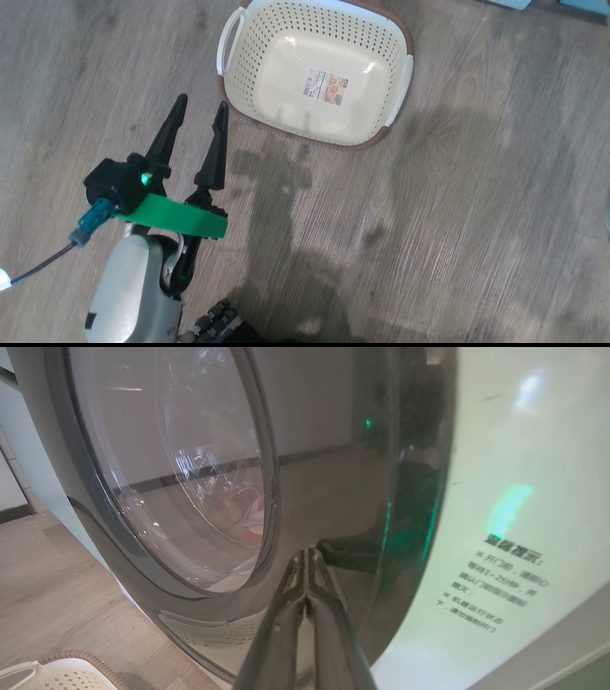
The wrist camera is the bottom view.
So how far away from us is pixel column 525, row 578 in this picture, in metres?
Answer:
Maybe 0.088 m.
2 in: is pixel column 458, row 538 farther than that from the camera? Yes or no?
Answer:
Yes
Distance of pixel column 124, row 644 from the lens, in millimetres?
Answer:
521 mm from the camera.
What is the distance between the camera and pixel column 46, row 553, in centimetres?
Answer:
68.9 cm or so.
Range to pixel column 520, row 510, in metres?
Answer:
0.080 m.
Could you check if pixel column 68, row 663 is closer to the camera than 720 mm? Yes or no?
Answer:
Yes
